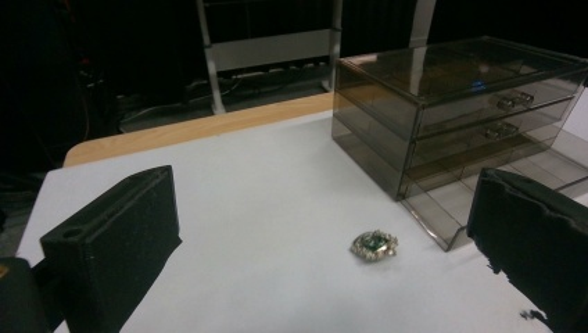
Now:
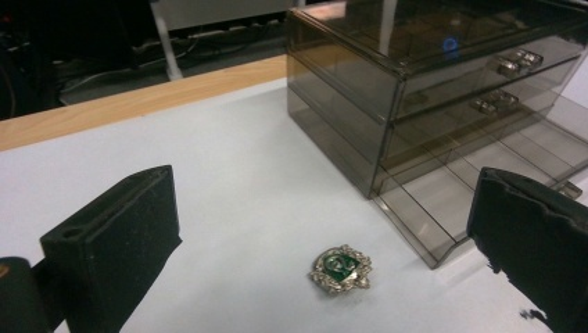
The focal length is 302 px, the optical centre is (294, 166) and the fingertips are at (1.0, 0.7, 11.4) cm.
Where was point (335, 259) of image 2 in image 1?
[370, 238]
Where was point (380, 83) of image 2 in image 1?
[406, 112]
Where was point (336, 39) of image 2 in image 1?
[374, 81]
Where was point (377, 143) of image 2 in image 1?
[403, 155]
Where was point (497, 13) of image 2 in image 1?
[502, 63]
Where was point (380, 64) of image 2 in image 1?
[406, 98]
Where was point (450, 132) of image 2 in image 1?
[462, 152]
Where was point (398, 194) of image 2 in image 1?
[420, 196]
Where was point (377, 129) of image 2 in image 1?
[403, 145]
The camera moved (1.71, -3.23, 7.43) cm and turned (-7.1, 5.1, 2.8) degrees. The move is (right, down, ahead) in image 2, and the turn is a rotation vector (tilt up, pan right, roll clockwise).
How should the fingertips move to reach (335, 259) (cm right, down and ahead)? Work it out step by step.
In image 1: (370, 238)
Lens distortion: small
Corrected for the turn = (370, 238) rotated by (7.1, -5.1, -2.8) degrees = (343, 195)
Parallax in y = 195 − 259 = -64 px
Pixels from centre = 195 − 166 = 29 px
Depth = (focal length × move down − pixels from centre × move ahead) ÷ parallax = (302 × (-3.23) − 29 × 7.43) ÷ (-64) = (-975.46 − 215.47) ÷ (-64) = -1190.93 ÷ (-64) = 18.6 cm
Right of the camera = (x − centre x) × depth ÷ focal length = (335 − 294) × 18.6 ÷ 302 = 2.5 cm
Down from the camera = (y − centre y) × depth ÷ focal length = (259 − 166) × 18.6 ÷ 302 = 5.7 cm
From the fingertips = (right, down, depth) − fingertips = (2.5, 5.7, 18.6) − (1.0, 0.7, 11.4) = (1.5, 5.0, 7.2) cm
Would the fingertips close on that exact spot? no
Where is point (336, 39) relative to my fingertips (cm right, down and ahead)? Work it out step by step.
In image 1: (374, 81)
Lens distortion: small
Corrected for the turn = (374, 81) rotated by (7.1, -5.1, -2.8) degrees = (343, 38)
Parallax in x = 343 − 336 = 7 px, too small to triangulate
Estimated depth ≈ 20.2 cm
Right of the camera = (x − centre x) × depth ÷ focal length = (336 − 294) × 20.2 ÷ 302 = 2.8 cm
Down from the camera = (y − centre y) × depth ÷ focal length = (39 − 166) × 20.2 ÷ 302 = -8.5 cm
From the fingertips = (right, down, depth) − fingertips = (2.8, -8.5, 20.2) − (1.0, 0.7, 11.4) = (1.8, -9.2, 8.8) cm
Would the fingertips close on that exact spot? no
